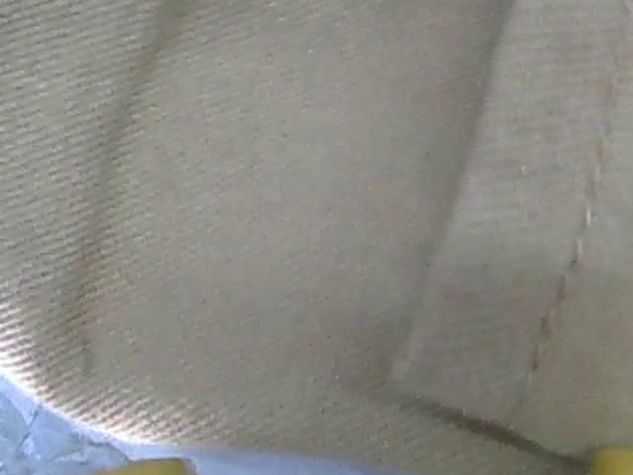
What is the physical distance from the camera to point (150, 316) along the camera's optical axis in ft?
0.40

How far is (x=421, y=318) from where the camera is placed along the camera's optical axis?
0.12 m

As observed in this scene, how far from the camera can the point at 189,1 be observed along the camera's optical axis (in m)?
0.12

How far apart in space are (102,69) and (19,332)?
4.0cm

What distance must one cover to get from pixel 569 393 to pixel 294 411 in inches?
1.61

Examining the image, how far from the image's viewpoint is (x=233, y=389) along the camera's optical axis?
0.12 metres

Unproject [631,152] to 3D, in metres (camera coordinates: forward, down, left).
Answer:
(0.110, -0.012, -0.045)

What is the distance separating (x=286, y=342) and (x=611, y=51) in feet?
0.21

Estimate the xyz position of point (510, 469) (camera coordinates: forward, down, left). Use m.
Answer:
(0.116, 0.034, -0.029)

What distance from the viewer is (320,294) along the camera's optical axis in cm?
12.0

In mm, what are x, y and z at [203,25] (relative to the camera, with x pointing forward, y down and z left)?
(117, -31, 17)

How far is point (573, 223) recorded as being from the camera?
11.3 cm

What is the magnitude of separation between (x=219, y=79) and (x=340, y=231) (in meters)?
0.03

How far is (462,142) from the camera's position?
119 mm

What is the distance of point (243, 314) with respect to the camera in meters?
0.12

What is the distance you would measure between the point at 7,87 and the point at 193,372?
49 millimetres

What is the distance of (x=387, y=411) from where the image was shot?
12.3 centimetres

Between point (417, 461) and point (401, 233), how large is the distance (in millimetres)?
34
